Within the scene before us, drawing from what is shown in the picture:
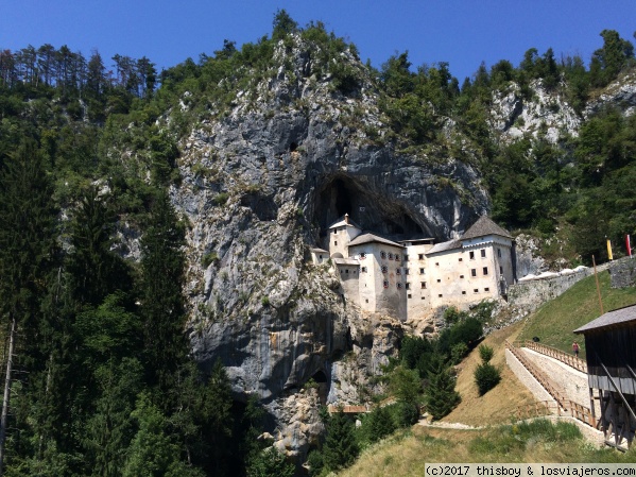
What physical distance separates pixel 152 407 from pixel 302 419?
1632 cm

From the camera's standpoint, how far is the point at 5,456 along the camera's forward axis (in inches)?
1446

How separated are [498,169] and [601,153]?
12199mm

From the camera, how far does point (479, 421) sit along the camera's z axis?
107 feet

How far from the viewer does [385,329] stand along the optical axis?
58.6 meters

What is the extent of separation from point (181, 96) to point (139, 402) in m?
45.6

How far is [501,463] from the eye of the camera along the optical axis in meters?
22.0

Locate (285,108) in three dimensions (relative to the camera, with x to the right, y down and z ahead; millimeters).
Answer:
(-3452, -13587, 63097)

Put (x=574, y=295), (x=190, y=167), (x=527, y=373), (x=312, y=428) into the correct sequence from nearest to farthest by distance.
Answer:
(x=527, y=373)
(x=574, y=295)
(x=312, y=428)
(x=190, y=167)

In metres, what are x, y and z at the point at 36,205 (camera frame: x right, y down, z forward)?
(-21.41, -2.51, 45.80)

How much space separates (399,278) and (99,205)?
1184 inches

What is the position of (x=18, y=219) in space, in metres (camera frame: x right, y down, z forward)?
(-22.37, -1.43, 44.96)

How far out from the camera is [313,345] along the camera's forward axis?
56094mm

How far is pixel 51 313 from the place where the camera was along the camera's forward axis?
133 feet

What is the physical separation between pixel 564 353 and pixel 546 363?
3.91 feet

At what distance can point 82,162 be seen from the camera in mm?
71400

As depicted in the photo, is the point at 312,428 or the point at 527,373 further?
the point at 312,428

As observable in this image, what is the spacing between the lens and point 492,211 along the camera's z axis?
64.5 metres

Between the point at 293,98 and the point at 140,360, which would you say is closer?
the point at 140,360

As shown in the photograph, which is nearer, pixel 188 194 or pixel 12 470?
pixel 12 470

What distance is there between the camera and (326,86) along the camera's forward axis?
66061 millimetres

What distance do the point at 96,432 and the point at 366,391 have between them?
87.0 ft

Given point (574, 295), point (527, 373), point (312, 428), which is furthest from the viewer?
point (312, 428)
